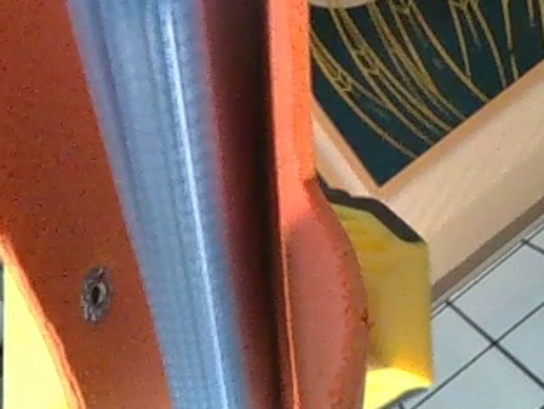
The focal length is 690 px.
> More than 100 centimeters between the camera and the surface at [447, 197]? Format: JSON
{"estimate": false}
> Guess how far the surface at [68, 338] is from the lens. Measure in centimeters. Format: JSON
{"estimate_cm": 12.4}
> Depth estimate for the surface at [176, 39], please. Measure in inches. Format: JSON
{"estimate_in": 3.7}
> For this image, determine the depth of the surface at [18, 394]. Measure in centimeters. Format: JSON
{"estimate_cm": 13.8}
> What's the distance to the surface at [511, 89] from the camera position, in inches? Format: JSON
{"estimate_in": 29.7}
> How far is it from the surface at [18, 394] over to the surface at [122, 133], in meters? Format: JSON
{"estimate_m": 0.066}
